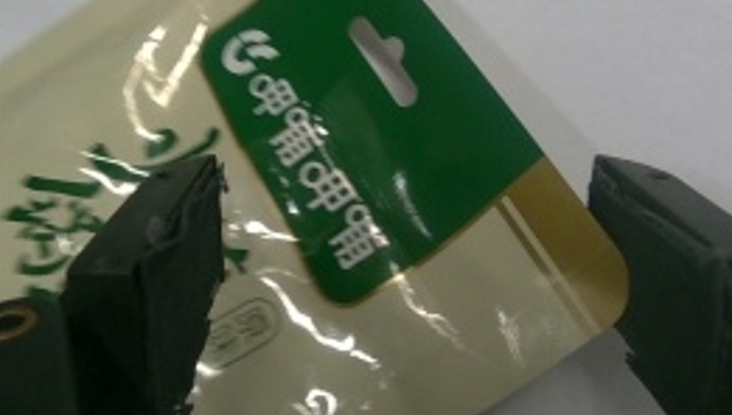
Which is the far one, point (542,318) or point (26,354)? Point (542,318) is farther.
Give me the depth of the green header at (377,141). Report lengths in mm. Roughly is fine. It's 119 millimeters away.
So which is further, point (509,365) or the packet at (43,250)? That would be the packet at (43,250).
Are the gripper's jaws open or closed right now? Open, with a wide gap
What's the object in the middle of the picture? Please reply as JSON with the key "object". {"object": "plastic packet"}
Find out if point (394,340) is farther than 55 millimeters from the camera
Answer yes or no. Yes
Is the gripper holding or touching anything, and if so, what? The gripper's jaws are on either side of a shiny plastic packet, but it isn't clear that they're gripping it.
